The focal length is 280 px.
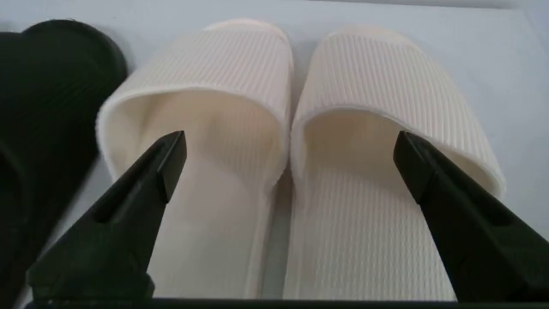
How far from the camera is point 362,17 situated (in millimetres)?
258

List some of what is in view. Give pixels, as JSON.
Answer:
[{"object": "white slippers", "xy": [258, 112]}]

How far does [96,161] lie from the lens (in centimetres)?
21.6

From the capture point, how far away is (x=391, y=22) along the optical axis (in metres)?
0.26
